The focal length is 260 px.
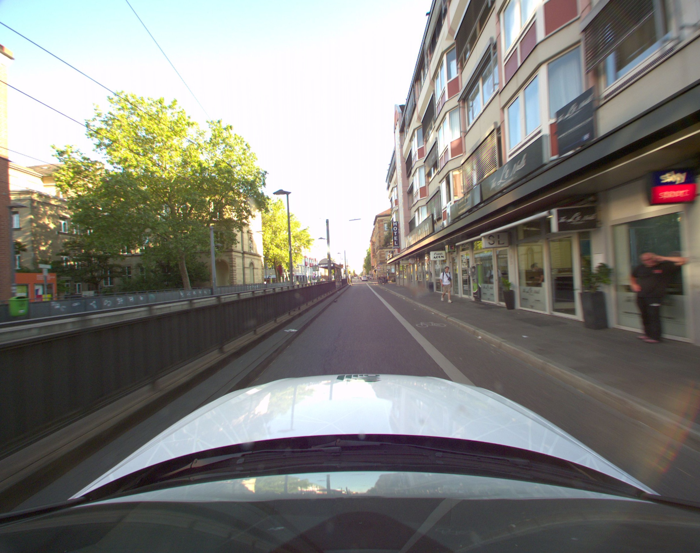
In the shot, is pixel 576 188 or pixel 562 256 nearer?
pixel 576 188

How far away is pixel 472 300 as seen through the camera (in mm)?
12341

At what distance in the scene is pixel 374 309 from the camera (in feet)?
39.9

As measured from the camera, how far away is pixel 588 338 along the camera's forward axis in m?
5.10

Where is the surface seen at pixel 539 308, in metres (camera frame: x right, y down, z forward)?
(5.65, 1.01, 7.99)

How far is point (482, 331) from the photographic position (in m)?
6.34

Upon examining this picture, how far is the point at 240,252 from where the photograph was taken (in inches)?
1635

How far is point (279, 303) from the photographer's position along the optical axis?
25.1ft

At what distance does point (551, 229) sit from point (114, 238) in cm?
3013

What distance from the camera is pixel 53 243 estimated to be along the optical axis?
3268 cm

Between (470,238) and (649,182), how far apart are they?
306 inches

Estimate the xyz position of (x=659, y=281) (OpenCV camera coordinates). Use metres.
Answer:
(5.40, 0.12, 4.65)

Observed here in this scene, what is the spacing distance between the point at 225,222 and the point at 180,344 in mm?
31280

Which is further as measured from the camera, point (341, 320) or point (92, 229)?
point (92, 229)

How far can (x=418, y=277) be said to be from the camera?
24.2 m

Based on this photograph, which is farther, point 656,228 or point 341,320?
point 341,320

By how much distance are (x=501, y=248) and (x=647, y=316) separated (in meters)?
5.50

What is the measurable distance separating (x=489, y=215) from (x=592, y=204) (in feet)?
9.89

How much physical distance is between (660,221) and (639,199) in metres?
0.89

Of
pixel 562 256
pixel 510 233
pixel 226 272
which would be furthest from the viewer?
pixel 226 272

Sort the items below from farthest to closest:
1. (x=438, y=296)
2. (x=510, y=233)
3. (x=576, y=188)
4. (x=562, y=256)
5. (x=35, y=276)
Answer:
(x=35, y=276) → (x=438, y=296) → (x=562, y=256) → (x=510, y=233) → (x=576, y=188)

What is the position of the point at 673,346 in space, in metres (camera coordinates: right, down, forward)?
(5.14, 1.13, 4.23)

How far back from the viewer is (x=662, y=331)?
188 inches
